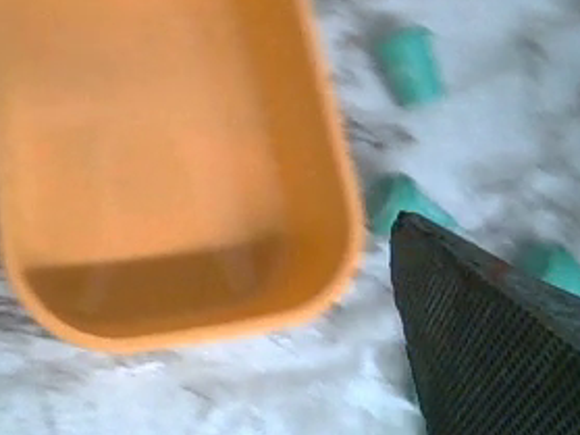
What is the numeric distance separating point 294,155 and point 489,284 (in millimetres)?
312

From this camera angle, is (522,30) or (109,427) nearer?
(109,427)

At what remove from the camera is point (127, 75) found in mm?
423

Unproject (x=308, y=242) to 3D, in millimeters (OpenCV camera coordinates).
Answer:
(8, 12, 410)

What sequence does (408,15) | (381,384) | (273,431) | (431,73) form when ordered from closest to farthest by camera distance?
(273,431) < (381,384) < (431,73) < (408,15)

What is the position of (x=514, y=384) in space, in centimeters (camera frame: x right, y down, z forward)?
(2.6, 1.9, 10.3)

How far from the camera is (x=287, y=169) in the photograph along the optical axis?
1.397ft

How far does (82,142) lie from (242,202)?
0.290 ft

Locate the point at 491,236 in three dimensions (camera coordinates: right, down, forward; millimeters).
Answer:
(111, 9, 483)

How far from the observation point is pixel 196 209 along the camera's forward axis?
1.370ft

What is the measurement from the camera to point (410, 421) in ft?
1.399

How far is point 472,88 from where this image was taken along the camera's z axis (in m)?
0.508

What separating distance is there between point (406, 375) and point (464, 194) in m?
0.114

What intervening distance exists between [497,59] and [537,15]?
50mm

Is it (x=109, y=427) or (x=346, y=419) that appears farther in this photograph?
(x=346, y=419)

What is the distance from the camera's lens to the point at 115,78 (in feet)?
1.377

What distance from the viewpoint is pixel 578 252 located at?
50.0cm

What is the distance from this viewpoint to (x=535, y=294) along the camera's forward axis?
0.108 m

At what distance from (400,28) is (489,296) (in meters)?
0.415

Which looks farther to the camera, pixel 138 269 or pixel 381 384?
pixel 381 384

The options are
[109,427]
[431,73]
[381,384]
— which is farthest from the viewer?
[431,73]

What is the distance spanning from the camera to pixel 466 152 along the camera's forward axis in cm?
49.3

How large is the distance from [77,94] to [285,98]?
108mm
